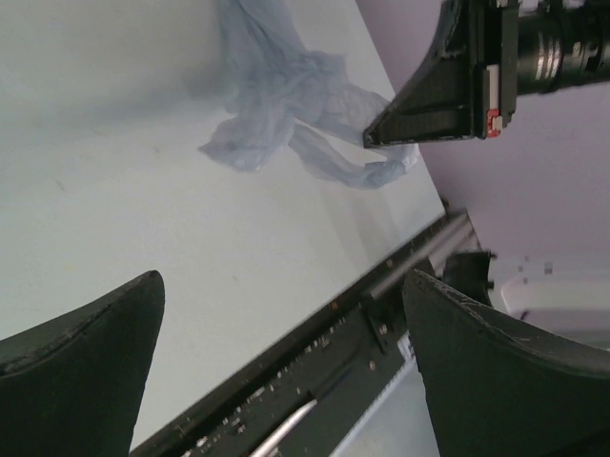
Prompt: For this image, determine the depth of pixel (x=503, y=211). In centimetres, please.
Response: That's 82.3 cm.

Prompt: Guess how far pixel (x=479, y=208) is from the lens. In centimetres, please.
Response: Estimated at 85.1 cm.

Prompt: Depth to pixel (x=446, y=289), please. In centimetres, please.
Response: Around 12.0 cm.

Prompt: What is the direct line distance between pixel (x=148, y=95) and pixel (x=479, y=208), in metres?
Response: About 0.680 m, straight-line.

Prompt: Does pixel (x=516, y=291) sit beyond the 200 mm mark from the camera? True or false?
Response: true

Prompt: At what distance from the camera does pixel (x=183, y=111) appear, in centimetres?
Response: I'd say 45.7 cm.

